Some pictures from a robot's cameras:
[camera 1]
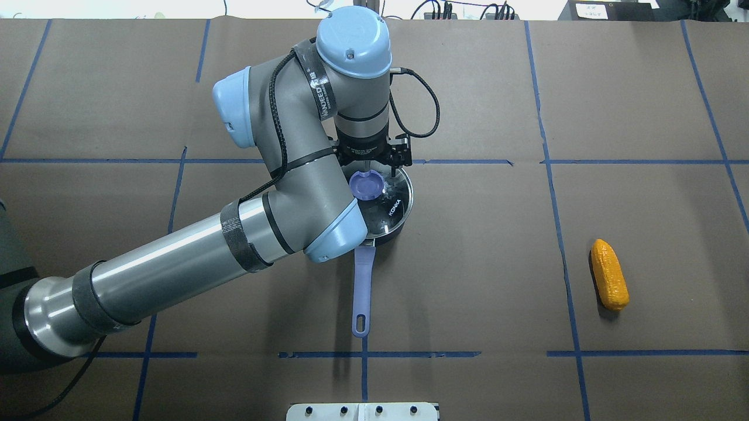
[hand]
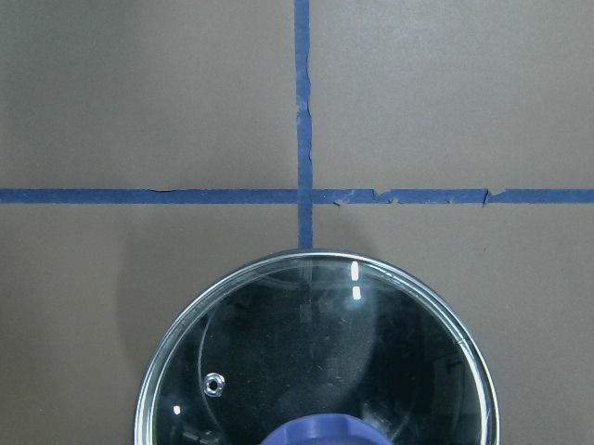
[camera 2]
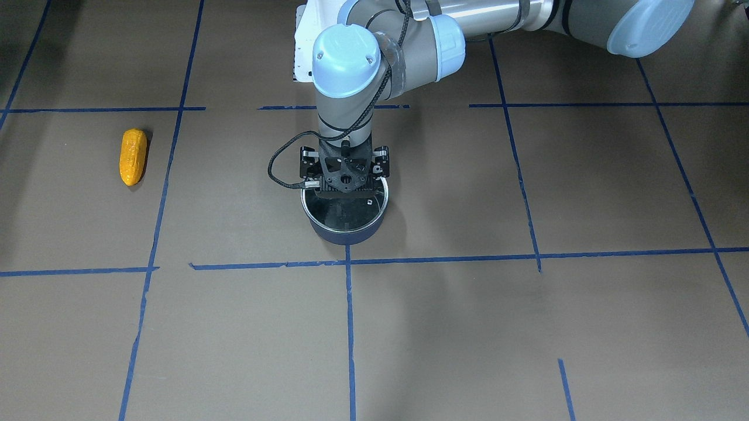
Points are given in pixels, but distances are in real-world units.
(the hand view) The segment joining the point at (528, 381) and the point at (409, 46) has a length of 0.25 m.
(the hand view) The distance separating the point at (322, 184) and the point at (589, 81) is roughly 0.20 m.
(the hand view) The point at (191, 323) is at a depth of 0.24 m.
